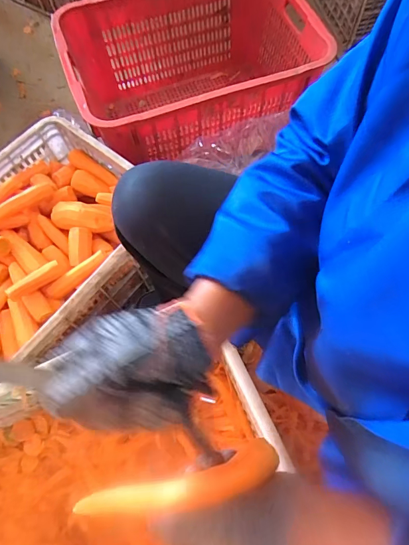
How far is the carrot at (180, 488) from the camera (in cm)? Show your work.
Edge pixels: (78, 515), (274, 447)
Real span: about 18.1 cm
Apparent span = sqrt((274 - 78)^2 + (515 - 447)^2) = 207 px
Focal length: about 370 px
Distance from the camera = focal length * real span / apparent span = 370 * 18.1 / 207 = 32.4 cm
